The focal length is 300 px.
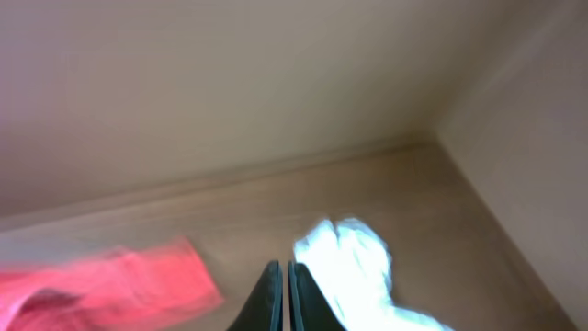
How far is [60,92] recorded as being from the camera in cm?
34.4

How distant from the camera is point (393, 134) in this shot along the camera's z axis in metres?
0.67

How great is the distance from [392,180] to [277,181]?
0.25 meters

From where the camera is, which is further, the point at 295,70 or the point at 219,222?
the point at 219,222

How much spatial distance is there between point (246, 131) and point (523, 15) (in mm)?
467

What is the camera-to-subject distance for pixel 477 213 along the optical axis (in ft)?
2.01

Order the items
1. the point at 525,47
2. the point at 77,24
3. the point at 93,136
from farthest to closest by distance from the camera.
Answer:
1. the point at 525,47
2. the point at 93,136
3. the point at 77,24

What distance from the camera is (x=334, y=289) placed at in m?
0.45

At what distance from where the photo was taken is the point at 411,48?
45.0 centimetres

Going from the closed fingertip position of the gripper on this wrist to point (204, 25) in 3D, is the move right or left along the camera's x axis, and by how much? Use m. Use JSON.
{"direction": "left", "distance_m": 0.095}

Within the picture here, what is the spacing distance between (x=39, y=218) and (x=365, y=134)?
2.082ft

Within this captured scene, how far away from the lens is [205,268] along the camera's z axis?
50.2 cm

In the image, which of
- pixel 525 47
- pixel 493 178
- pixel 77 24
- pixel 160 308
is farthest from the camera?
pixel 493 178

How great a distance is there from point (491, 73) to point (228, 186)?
1.788 feet

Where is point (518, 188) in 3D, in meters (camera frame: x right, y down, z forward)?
(0.430, 0.046, 0.558)

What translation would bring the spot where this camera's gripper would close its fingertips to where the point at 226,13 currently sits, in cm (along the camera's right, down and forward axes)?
(-7.0, -19.9, 22.7)

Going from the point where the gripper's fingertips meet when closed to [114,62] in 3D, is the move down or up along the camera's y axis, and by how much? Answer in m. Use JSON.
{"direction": "up", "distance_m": 0.149}

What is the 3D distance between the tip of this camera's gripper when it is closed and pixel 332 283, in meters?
0.39

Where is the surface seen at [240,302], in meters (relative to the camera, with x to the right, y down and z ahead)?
(-0.082, 0.221, 0.478)

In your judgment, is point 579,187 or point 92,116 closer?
point 92,116

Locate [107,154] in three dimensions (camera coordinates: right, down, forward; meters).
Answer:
(-0.283, -0.015, 0.456)

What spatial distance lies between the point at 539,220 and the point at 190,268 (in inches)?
24.53

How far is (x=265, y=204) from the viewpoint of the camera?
58.0 centimetres

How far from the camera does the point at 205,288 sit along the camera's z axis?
0.48m

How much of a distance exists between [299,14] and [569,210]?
0.53m

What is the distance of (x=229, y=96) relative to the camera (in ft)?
1.40
